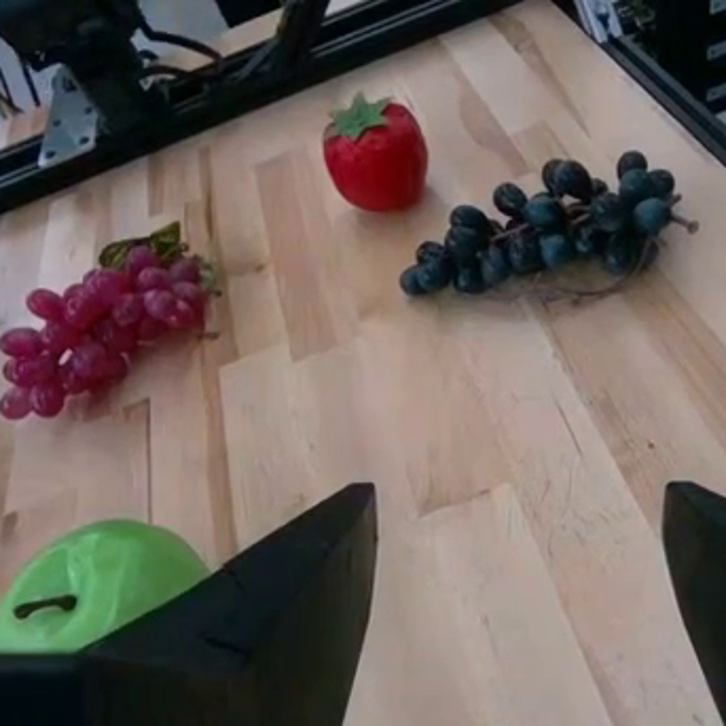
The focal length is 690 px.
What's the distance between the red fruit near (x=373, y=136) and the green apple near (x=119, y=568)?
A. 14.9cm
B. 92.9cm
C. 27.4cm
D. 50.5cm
C. 27.4cm
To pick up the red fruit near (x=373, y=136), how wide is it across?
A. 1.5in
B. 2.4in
B. 2.4in
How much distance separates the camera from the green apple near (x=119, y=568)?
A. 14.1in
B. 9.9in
B. 9.9in
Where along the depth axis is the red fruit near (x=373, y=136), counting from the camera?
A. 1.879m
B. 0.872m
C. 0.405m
C. 0.405m
